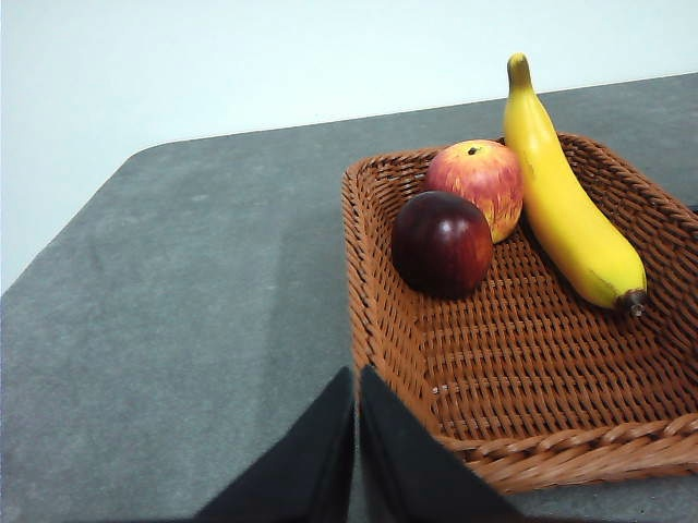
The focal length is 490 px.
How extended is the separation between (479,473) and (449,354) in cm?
11.4

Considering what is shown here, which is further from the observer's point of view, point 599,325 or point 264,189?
point 264,189

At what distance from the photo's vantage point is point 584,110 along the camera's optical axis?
0.625 meters

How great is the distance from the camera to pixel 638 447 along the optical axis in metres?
0.172

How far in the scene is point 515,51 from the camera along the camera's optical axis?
67.3cm

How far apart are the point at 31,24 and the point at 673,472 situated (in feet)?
2.524

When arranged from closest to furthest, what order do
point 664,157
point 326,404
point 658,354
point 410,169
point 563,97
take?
point 326,404 → point 658,354 → point 410,169 → point 664,157 → point 563,97

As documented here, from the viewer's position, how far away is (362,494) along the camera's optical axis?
0.225m

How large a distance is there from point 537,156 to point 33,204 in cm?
70.4

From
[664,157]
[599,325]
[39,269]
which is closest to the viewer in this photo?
[599,325]

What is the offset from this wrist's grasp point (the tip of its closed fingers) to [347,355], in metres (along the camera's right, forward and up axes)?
(-0.007, 0.175, -0.027)

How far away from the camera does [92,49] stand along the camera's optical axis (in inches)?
24.81

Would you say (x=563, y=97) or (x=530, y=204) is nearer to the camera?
(x=530, y=204)

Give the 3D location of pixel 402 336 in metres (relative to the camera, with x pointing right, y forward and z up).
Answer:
(0.025, 0.267, -0.040)

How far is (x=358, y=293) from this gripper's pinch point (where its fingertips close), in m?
0.127

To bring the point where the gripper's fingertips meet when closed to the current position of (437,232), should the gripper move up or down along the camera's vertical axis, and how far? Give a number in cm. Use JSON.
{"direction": "up", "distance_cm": 4.7}

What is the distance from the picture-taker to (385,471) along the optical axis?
8.2 cm

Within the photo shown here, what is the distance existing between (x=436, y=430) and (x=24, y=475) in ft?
0.687

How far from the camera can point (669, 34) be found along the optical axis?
2.236 ft

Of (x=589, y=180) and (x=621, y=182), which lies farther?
(x=589, y=180)

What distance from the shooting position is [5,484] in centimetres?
24.7

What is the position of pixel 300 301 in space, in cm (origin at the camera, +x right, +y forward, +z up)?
(-4.0, 35.0, -2.8)

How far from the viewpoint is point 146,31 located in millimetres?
625

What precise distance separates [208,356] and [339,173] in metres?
0.286

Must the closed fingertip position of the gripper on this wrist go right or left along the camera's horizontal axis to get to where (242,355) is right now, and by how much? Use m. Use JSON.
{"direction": "left", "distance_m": 0.072}

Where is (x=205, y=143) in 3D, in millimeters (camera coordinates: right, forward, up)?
(-213, 696, 167)

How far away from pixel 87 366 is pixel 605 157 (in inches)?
14.79
